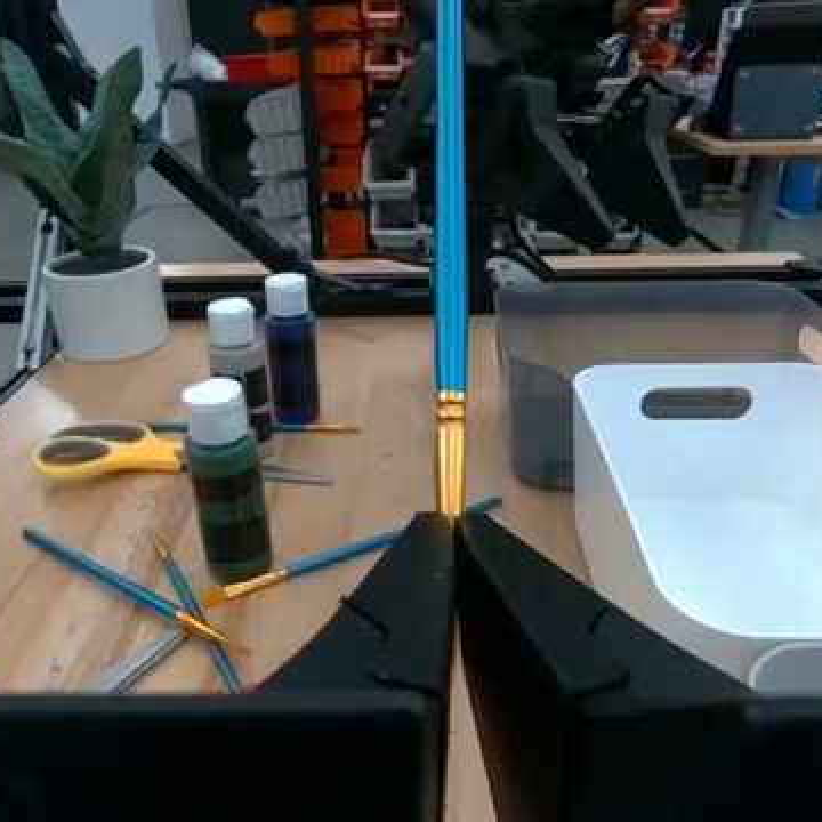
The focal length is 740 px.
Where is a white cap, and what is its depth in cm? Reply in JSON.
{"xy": [215, 403], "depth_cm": 32.3}
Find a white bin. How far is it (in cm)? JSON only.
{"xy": [763, 544], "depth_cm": 37.1}
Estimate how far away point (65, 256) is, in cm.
62.5
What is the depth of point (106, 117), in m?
0.540
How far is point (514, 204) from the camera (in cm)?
34.3
